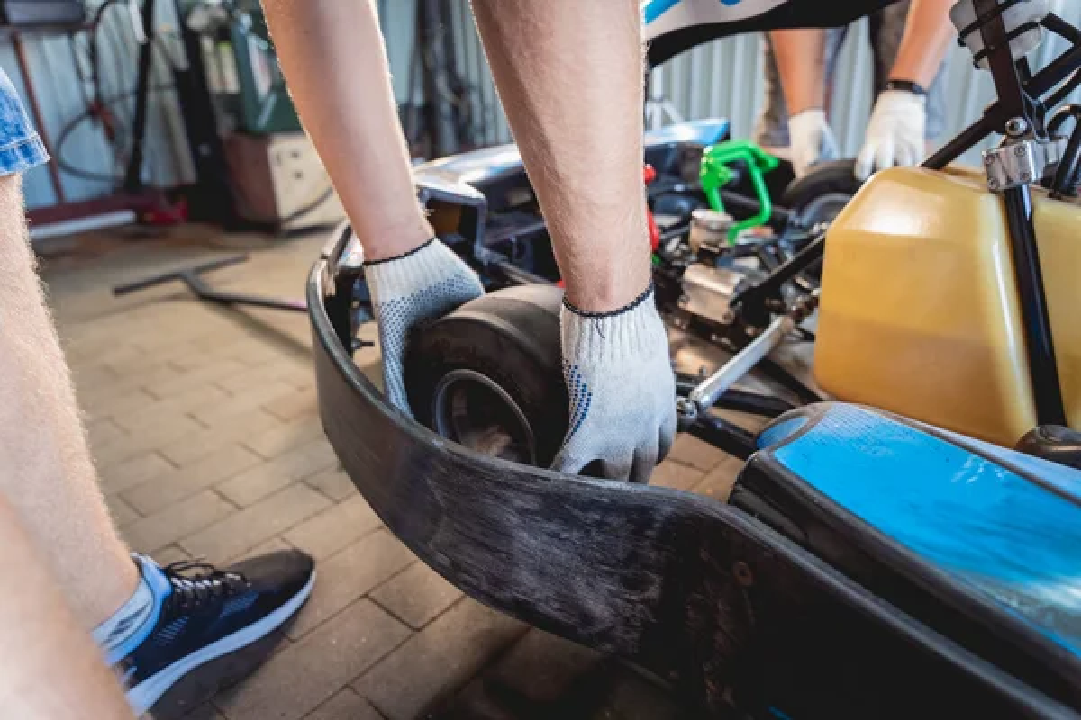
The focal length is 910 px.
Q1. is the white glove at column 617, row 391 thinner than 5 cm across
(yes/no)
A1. no

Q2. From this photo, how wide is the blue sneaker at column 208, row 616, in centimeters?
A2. 10.5 cm

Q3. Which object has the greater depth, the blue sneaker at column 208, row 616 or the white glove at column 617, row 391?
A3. the blue sneaker

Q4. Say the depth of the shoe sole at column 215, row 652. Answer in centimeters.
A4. 92.9 cm

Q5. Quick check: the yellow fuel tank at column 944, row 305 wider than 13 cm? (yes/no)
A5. yes

